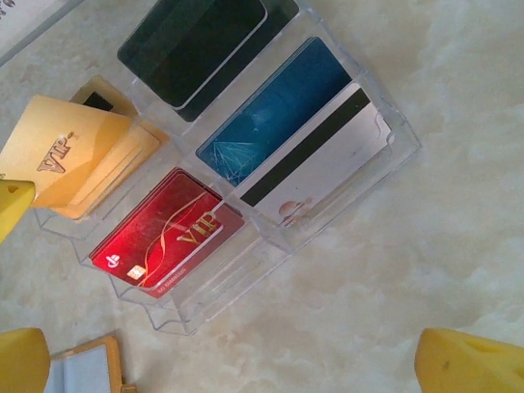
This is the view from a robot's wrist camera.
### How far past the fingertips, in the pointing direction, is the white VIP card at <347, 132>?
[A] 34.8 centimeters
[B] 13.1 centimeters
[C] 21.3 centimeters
B

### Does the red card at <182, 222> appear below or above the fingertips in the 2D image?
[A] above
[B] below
A

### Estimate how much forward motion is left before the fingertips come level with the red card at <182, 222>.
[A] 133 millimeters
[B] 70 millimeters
A

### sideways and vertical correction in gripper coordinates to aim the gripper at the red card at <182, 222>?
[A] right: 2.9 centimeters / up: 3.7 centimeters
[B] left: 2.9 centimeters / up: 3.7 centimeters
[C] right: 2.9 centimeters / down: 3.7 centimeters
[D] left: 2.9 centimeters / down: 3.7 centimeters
D

